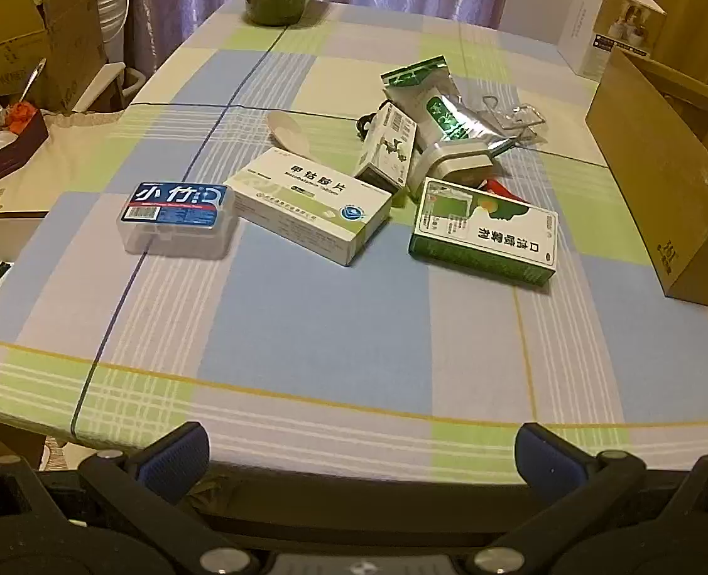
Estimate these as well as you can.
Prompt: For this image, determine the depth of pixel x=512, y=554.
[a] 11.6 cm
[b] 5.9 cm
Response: [b]

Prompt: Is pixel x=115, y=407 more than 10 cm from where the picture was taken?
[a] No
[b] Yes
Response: [b]

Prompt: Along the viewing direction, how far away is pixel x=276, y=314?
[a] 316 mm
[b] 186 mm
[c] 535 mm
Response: [a]

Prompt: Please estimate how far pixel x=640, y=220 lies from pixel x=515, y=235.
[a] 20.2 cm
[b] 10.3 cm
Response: [a]

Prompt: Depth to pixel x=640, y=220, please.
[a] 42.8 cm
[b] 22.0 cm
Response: [a]

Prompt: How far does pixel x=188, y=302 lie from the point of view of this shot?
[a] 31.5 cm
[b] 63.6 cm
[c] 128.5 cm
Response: [a]

